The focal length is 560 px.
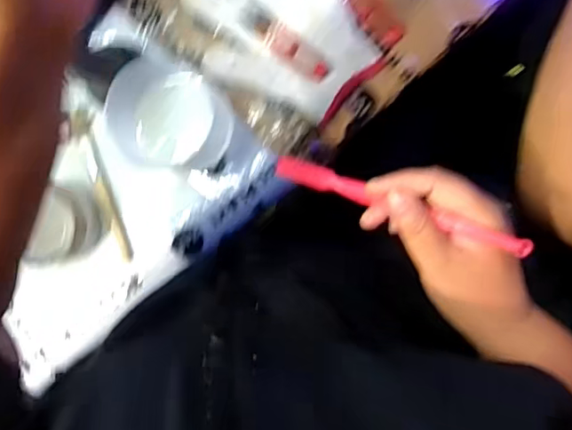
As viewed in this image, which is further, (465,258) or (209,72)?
(209,72)

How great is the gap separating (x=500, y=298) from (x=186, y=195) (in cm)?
31.1

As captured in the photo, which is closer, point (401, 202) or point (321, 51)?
point (401, 202)

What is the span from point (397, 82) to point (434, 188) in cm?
20.5

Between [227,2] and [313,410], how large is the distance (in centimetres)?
40.9

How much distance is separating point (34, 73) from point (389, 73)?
390 millimetres

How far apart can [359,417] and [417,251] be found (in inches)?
4.79

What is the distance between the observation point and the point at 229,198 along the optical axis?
55.1 cm

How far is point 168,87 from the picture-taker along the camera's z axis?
55.1cm

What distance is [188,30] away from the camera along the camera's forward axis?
550mm

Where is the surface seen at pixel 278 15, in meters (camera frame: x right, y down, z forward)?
(-0.008, -0.191, 0.534)

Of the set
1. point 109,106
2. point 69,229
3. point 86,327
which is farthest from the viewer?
point 86,327

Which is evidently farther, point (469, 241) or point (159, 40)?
point (159, 40)

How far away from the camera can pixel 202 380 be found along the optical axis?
0.263 metres

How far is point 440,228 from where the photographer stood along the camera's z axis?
1.184ft

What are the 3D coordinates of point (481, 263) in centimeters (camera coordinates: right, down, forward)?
(12.0, 3.0, 34.9)

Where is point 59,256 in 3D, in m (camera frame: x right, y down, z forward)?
(-0.216, 0.039, 0.517)

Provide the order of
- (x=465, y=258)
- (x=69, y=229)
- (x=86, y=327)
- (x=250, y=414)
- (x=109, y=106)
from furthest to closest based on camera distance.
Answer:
1. (x=86, y=327)
2. (x=69, y=229)
3. (x=109, y=106)
4. (x=465, y=258)
5. (x=250, y=414)

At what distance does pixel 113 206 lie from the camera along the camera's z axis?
561 millimetres

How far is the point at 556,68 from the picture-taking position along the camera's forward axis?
1.516 feet

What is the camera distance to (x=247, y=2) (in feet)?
1.762

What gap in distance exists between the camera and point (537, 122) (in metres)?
0.454

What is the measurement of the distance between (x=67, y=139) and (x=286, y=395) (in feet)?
1.301
